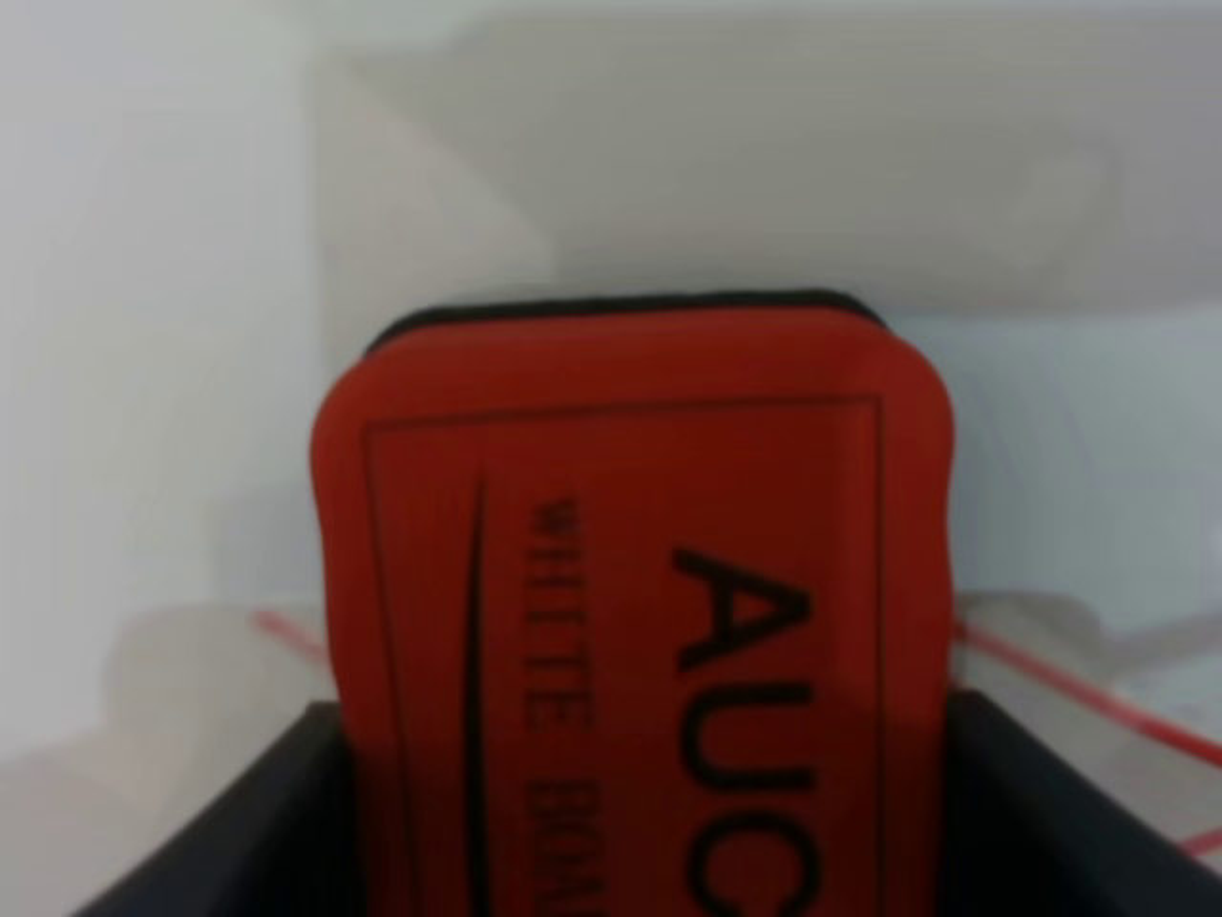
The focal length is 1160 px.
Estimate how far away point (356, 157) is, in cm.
11.7
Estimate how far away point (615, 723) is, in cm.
9.4
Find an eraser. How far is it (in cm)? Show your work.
Location: (631, 633)
Opposite edges: (327, 611), (949, 611)
Span in the image = 949 - 327 = 622 px
Real span ≈ 4.9 cm
Depth = focal length · real span / span in the image = 1160 · 4.9 / 622 = 9.1 cm
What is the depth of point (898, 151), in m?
0.116
